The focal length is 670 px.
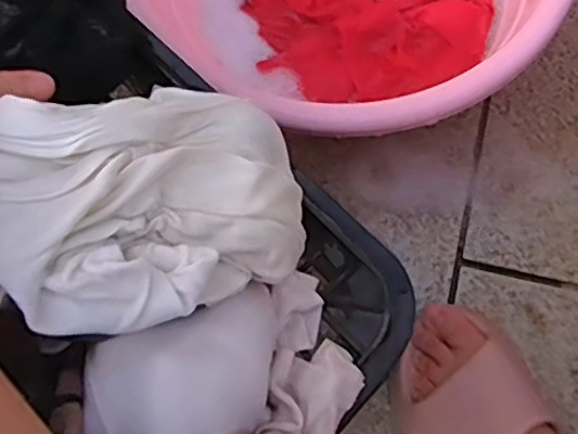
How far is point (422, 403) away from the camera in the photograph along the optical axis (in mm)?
536

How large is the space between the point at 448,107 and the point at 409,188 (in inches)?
5.72

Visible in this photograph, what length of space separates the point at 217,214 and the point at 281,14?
0.405m

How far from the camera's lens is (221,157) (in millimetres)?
281

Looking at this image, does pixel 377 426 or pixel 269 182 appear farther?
pixel 377 426

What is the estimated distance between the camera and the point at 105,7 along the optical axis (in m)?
0.364

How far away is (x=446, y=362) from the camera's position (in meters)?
0.540

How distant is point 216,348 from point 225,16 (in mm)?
445

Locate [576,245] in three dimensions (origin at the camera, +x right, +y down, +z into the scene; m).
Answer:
(0.259, 0.026, 0.587)

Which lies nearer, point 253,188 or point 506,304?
point 253,188

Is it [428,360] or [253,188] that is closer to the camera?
[253,188]

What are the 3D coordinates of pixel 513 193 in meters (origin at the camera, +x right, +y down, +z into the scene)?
(0.208, -0.021, 0.604)

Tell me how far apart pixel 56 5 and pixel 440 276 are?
0.393 meters

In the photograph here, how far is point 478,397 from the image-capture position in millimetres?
520

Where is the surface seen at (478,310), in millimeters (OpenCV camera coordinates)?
(166, 81, 585)

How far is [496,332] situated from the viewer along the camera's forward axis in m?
0.562

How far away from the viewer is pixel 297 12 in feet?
2.081

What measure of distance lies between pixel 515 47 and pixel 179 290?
1.092ft

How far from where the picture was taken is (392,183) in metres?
0.622

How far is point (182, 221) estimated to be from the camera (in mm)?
276

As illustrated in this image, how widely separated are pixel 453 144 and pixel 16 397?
474 millimetres

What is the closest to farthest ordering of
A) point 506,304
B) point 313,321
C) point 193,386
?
1. point 193,386
2. point 313,321
3. point 506,304

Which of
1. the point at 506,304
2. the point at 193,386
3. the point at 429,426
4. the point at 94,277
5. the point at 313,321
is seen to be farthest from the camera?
the point at 506,304
